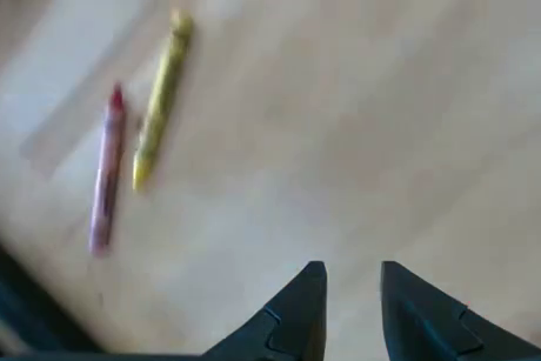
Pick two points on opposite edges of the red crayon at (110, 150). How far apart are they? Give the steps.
Actual size ≈ 9.6 cm
Edge pixels: (96, 254), (120, 84)
Size in pixels = sqrt((120 - 96)^2 + (254 - 84)^2) = 172 px
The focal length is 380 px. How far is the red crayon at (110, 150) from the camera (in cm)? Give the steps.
Distance = focal length * actual size / size in pixels = 380 * 9.6 / 172 = 21.2 cm
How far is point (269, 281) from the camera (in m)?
0.207
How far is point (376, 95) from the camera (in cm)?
18.2
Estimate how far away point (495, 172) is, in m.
0.181
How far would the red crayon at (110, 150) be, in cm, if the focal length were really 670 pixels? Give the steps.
Distance = focal length * actual size / size in pixels = 670 * 9.6 / 172 = 37.4 cm
